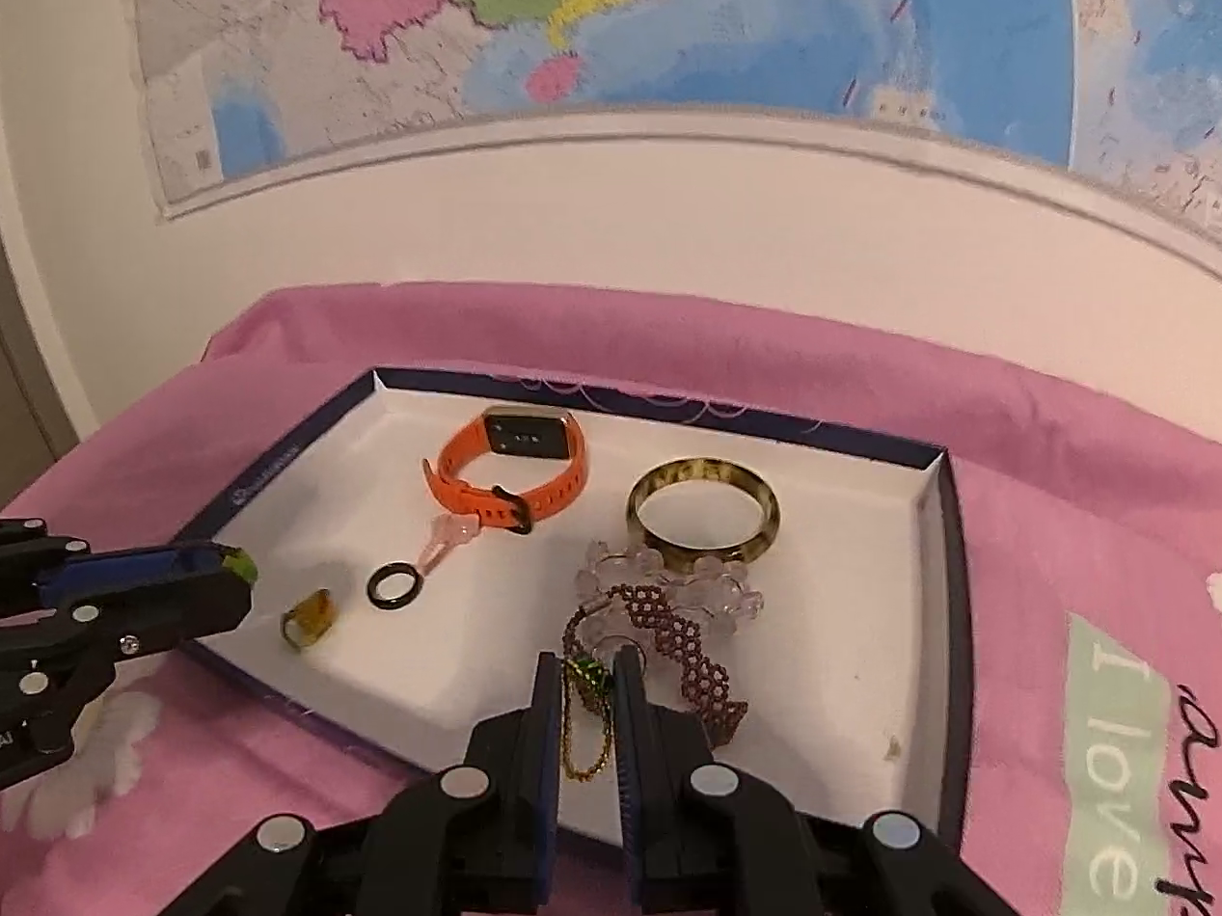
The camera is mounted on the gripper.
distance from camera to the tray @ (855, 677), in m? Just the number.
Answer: 0.178
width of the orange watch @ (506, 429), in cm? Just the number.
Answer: 6.8
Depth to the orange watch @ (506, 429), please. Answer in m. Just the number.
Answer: 0.273
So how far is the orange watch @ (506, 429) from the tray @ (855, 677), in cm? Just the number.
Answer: 18.5
